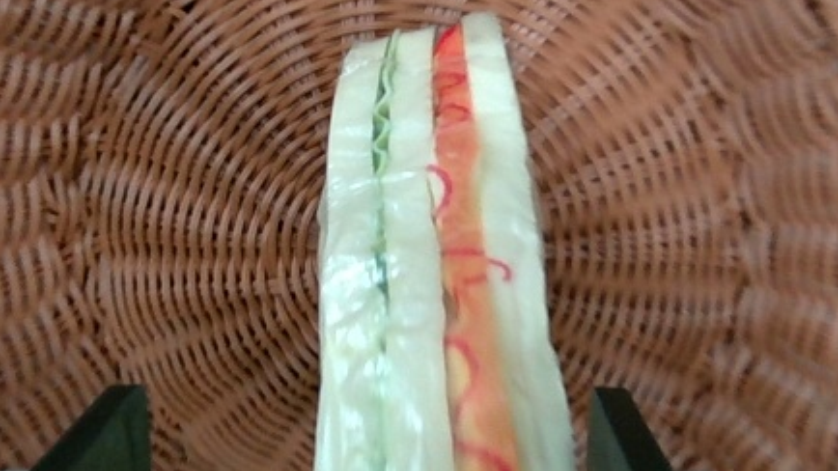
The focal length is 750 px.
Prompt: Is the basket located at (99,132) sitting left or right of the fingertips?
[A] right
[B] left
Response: [B]

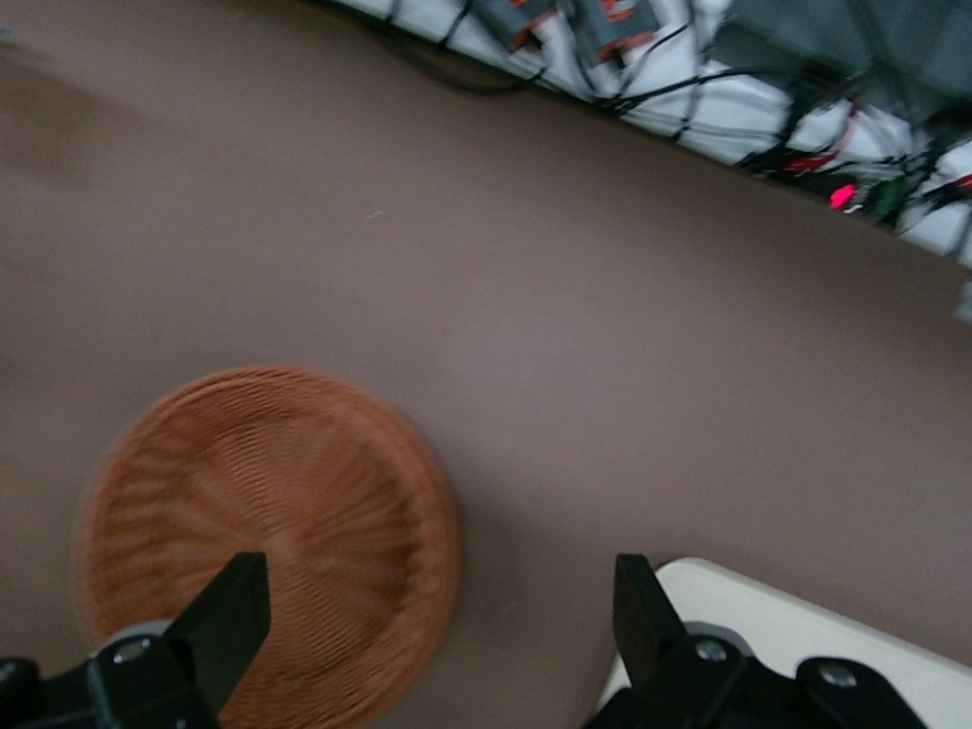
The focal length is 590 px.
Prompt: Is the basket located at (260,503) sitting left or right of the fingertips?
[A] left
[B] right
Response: [A]

